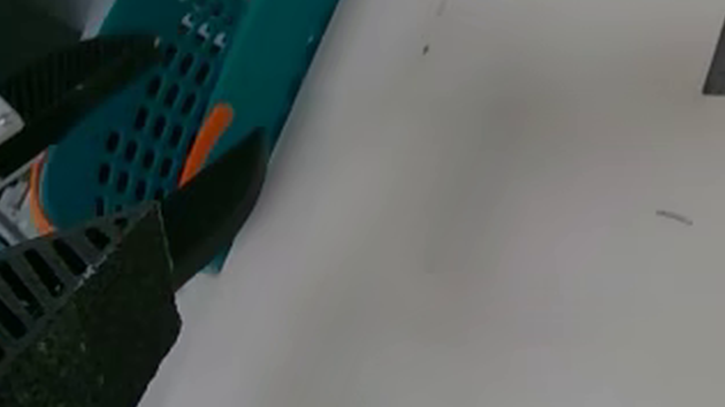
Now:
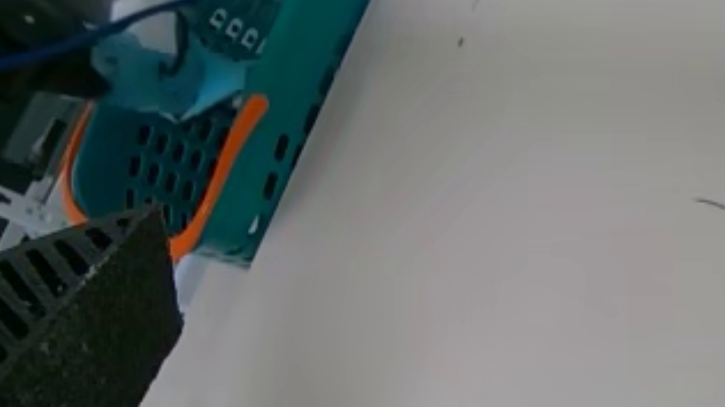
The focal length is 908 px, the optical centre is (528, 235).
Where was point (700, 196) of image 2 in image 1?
[661, 209]
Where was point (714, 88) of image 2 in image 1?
[675, 100]
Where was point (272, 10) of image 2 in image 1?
[240, 15]
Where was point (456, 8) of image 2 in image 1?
[422, 14]
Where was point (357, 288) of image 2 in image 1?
[324, 300]
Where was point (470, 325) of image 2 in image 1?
[434, 338]
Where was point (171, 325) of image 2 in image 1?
on the gripper
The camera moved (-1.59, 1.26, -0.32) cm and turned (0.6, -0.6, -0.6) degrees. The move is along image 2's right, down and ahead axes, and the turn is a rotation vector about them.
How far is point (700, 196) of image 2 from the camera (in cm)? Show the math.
Match in image 1: (661, 209)
Lens distortion: small
Without the rotation = (661, 209) rotated by (-0.6, 0.6, 0.6) degrees = (671, 220)
Disparity in x = 671 - 700 = -29 px
Pixels from centre = 671 - 528 = 143 px
Depth = (focal length · move right - pixels from centre · move ahead) / disparity = (908 · (-1.59) - 143 · (-0.32)) / (-29) = (-1443.72 - (-45.76)) / (-29) = -1397.96 / (-29) = 48.2 cm
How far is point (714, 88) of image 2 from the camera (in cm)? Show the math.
Match in image 1: (675, 100)
Lens distortion: small
Without the rotation = (675, 100) rotated by (-0.6, 0.6, 0.6) degrees = (686, 111)
Disparity in x = 686 - 714 = -28 px
Pixels from centre = 686 - 528 = 158 px
Depth = (focal length · move right - pixels from centre · move ahead) / disparity = (908 · (-1.59) - 158 · (-0.32)) / (-28) = (-1443.72 - (-50.56)) / (-28) = -1393.16 / (-28) = 49.8 cm
